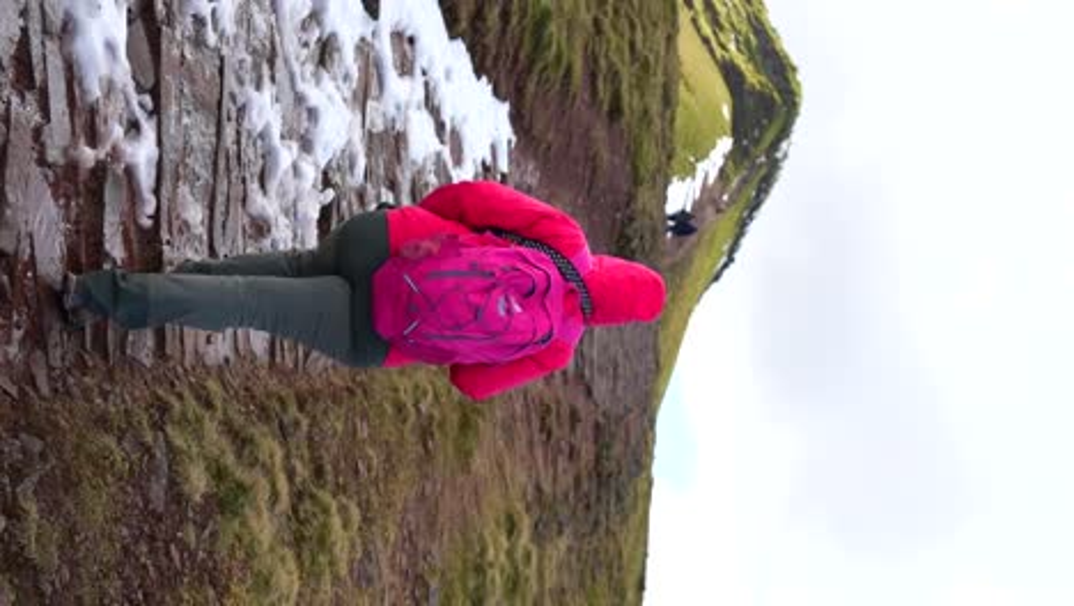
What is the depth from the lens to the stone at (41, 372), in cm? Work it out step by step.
Edges: (35, 349), (46, 395)
Physical size across the line of sight: about 17.8 cm
Apparent size = sqrt((46 - 35)^2 + (395 - 349)^2) = 47 px
Focal length: about 1170 px
Depth = focal length * physical size / apparent size = 1170 * 17.8 / 47 = 443.1 cm
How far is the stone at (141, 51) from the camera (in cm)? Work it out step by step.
Edges: (131, 22), (149, 91)
Physical size across the line of sight: about 31.4 cm
Apparent size = sqrt((149 - 131)^2 + (91 - 22)^2) = 71 px
Depth = focal length * physical size / apparent size = 1170 * 31.4 / 71 = 517.4 cm
